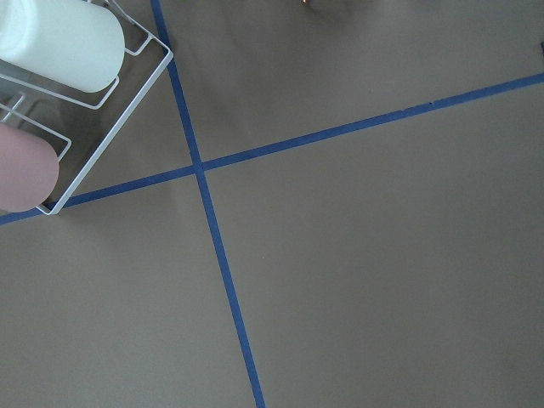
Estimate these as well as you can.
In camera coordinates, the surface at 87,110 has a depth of 441 mm.
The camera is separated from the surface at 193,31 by 436 mm.
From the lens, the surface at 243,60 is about 436 mm away.
